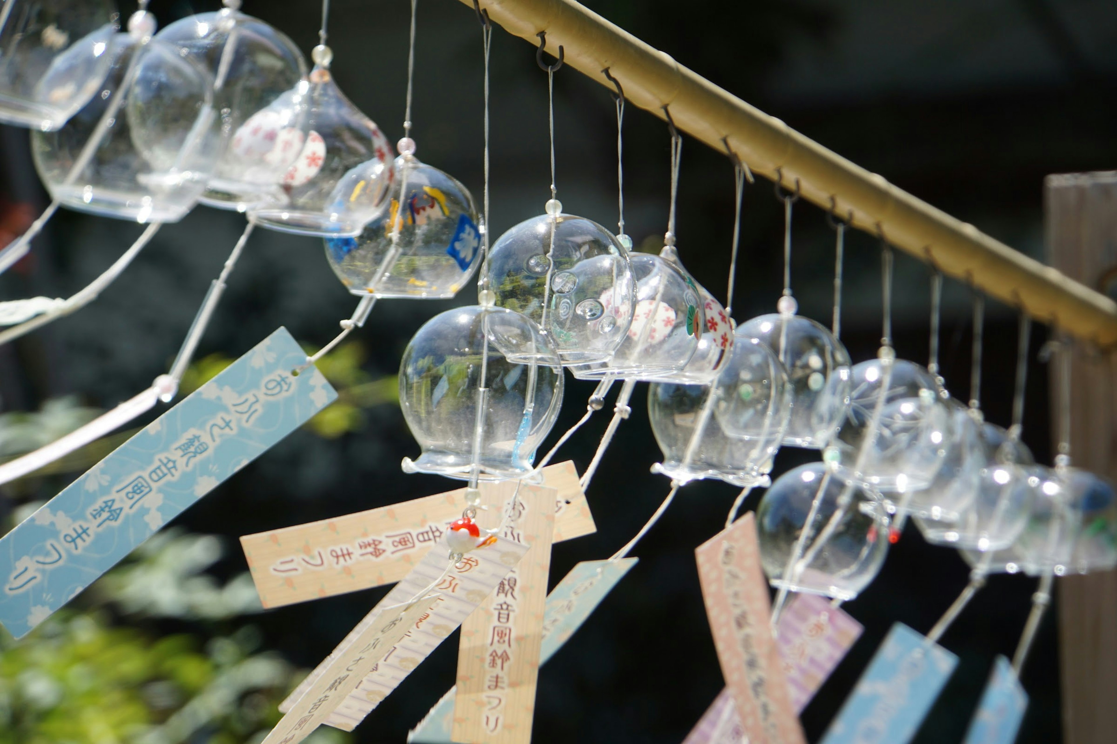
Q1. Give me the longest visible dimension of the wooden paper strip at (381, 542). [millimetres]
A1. 164 millimeters

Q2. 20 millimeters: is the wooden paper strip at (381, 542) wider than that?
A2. yes

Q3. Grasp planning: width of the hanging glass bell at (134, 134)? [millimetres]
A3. 73 millimeters

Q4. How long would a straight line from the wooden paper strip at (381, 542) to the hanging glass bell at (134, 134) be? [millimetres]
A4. 252 millimeters

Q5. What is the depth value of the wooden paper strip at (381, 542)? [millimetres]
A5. 817 millimeters

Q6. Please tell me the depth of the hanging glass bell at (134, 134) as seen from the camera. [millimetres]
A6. 654 millimeters

